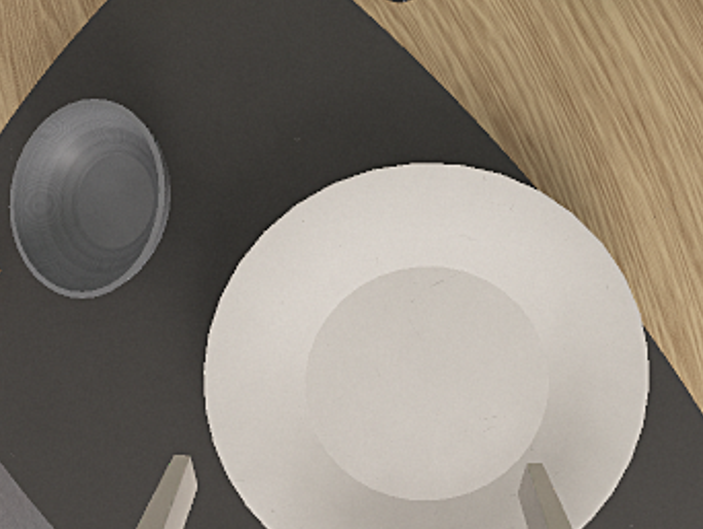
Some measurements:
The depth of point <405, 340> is 23.9 centimetres.
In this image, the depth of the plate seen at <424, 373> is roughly 23.9 centimetres.
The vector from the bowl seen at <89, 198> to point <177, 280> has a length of 6.9 centimetres.
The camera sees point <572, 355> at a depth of 22.5 centimetres.
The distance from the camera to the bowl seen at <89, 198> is 25.5 centimetres.
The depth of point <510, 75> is 23.1 centimetres.
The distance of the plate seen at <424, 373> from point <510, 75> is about 14.8 centimetres.
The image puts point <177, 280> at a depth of 25.5 centimetres.
